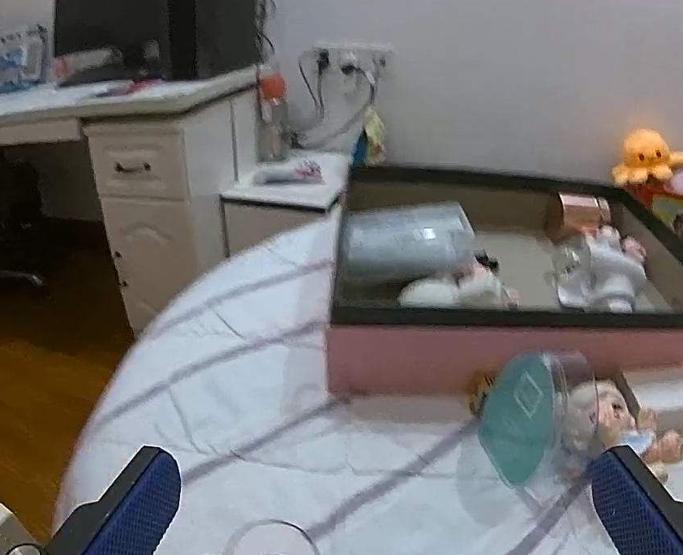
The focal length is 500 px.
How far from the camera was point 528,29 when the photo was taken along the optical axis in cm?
121.1

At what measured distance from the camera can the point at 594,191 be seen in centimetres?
44.4

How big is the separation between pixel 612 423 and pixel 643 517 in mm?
153

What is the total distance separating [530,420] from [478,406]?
5.1cm

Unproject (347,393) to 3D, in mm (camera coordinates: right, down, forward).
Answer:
(3, 66, 278)

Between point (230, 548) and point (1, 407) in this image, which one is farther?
point (1, 407)

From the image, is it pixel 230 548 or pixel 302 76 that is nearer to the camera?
pixel 230 548

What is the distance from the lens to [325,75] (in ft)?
4.704

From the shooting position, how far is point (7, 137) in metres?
1.208

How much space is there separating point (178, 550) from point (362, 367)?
138 millimetres

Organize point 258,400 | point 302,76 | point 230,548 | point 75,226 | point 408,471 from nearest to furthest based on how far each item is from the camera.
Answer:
point 230,548, point 408,471, point 258,400, point 302,76, point 75,226

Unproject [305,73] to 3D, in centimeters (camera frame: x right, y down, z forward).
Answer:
(-11.8, -62.8, 145.0)

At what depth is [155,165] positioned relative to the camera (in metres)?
1.125

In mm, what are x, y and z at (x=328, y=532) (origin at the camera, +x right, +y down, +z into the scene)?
(-7, 111, 199)

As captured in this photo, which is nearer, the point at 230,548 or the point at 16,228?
the point at 230,548

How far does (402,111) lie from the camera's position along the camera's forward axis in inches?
56.51

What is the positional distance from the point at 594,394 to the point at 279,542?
17.3 centimetres

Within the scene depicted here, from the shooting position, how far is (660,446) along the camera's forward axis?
0.634 feet

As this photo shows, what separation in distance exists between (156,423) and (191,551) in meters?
0.083

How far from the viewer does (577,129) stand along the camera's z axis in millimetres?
1298

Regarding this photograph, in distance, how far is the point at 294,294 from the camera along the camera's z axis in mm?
365

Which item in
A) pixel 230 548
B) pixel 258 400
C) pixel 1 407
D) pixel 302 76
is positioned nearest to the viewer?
pixel 230 548

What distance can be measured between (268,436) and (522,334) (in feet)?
0.480
